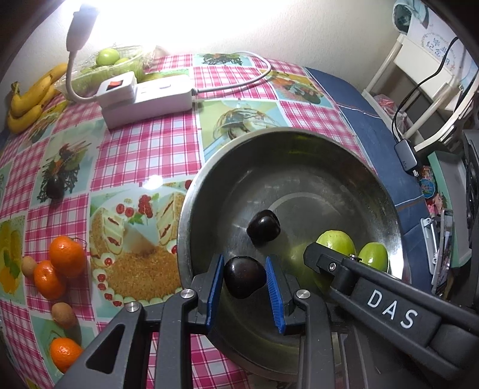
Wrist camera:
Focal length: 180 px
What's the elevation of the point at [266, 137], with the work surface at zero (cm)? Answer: 3.0 centimetres
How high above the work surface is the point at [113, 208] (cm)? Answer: 0.0 centimetres
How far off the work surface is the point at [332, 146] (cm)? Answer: 2.9 centimetres
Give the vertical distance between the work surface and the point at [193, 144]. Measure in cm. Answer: 0.0 centimetres
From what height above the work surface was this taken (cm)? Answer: 14.6 centimetres
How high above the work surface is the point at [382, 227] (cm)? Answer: 1.6 centimetres
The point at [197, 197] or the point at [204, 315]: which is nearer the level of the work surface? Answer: The point at [197, 197]
